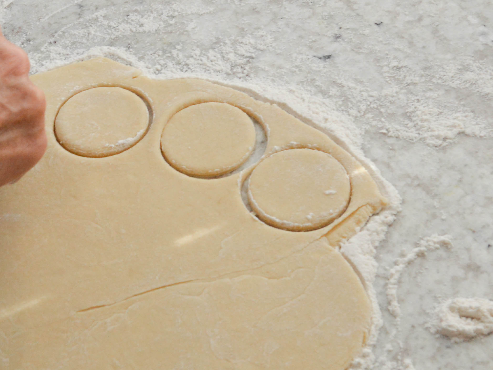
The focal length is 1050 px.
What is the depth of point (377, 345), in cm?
61.0
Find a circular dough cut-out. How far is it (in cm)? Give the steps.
Position in the image: (299, 189)
Opposite edges: (250, 191), (351, 188)
Apparent size = √((351 - 250)² + (191 - 188)²) = 101 px
True size ≈ 6.4 cm
Depth = focal length · true size / apparent size = 1050 · 6.4 / 101 = 66.5 cm
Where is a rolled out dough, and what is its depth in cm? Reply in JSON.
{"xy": [132, 317], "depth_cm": 61.5}
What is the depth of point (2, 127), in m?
0.617
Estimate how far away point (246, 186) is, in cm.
67.2
